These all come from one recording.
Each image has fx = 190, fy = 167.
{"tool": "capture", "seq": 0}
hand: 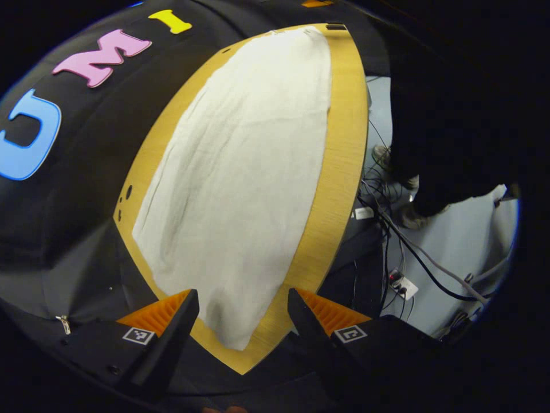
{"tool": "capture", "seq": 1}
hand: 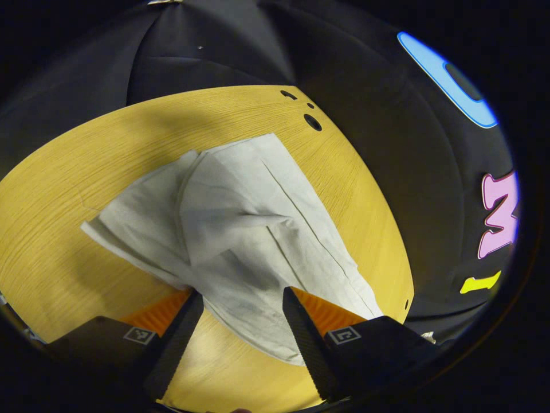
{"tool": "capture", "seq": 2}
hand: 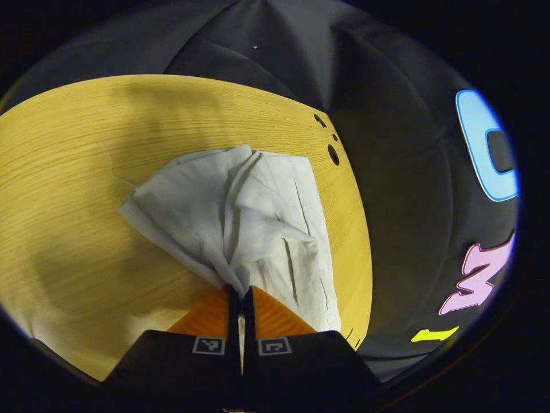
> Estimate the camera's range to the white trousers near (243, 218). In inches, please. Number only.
6.1
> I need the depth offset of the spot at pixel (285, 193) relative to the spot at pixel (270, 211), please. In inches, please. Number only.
1.2
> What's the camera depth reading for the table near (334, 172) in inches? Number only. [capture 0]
6.8
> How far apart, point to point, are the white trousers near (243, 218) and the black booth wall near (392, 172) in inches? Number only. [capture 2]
16.6
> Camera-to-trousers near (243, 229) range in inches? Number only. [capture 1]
6.2
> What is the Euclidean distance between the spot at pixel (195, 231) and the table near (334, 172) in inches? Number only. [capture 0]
7.9
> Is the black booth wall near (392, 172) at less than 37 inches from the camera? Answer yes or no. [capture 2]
Yes.
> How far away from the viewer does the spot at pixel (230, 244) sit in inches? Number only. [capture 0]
8.1
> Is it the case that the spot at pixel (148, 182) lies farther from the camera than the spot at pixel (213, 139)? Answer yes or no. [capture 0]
Yes.
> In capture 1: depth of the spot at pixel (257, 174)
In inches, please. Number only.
7.8
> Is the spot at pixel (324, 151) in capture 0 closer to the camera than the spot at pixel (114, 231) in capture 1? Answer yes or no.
No.
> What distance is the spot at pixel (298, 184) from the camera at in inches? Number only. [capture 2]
9.4
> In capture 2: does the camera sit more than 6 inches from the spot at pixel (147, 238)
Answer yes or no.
No.
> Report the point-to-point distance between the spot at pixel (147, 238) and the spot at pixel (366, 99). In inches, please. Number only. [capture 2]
20.6
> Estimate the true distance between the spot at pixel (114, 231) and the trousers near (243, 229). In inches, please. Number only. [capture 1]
4.3
